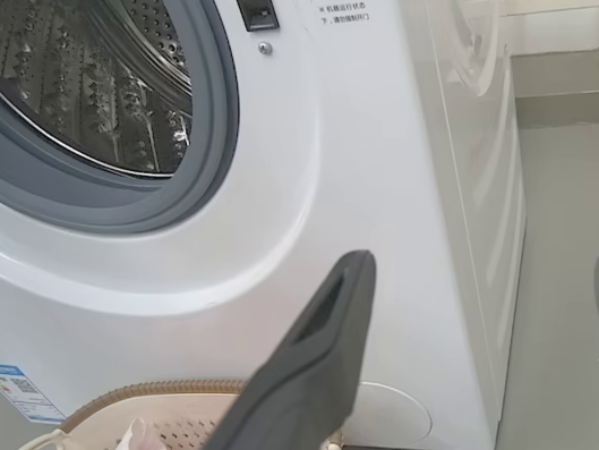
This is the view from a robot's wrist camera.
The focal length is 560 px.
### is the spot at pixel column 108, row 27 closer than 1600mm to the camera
yes

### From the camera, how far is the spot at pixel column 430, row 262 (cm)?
42.7cm

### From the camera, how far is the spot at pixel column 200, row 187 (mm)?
497mm

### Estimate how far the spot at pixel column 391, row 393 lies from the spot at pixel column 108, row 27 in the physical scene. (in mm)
654mm

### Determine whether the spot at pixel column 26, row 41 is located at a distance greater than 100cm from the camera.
no

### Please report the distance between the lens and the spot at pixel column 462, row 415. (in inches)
20.8in

